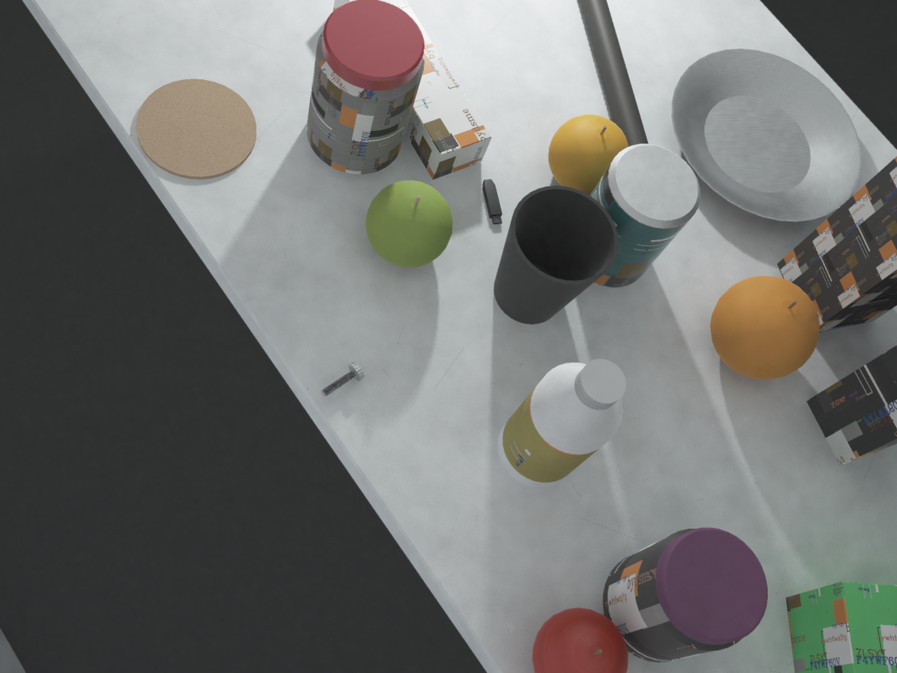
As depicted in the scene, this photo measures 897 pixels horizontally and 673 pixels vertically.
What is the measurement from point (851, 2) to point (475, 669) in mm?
1647

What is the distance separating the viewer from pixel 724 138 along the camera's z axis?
89.9 centimetres

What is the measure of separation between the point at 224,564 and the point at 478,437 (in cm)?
77.0

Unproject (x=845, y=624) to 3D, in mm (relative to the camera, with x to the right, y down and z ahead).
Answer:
(271, 196, 659)

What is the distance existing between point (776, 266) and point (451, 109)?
1.050 feet

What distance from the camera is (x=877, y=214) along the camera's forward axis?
733mm

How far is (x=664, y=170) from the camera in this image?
73.4 centimetres

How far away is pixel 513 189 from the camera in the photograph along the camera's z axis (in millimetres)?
832

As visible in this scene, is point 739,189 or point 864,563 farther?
point 739,189

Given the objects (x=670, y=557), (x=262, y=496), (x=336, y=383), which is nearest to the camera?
(x=670, y=557)

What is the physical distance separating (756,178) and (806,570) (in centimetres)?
35.5

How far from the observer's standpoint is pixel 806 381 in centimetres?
81.7

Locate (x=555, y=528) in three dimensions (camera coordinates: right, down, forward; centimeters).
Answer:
(7.9, 14.3, 71.9)

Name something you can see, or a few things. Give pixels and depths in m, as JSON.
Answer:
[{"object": "plug", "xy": [492, 201], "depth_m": 0.814}, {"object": "bolt", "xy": [344, 379], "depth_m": 0.721}]

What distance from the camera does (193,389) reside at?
147.1cm

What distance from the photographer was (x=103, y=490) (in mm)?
1385

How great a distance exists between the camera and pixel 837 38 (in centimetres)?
206.6

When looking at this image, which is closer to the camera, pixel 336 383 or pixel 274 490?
pixel 336 383
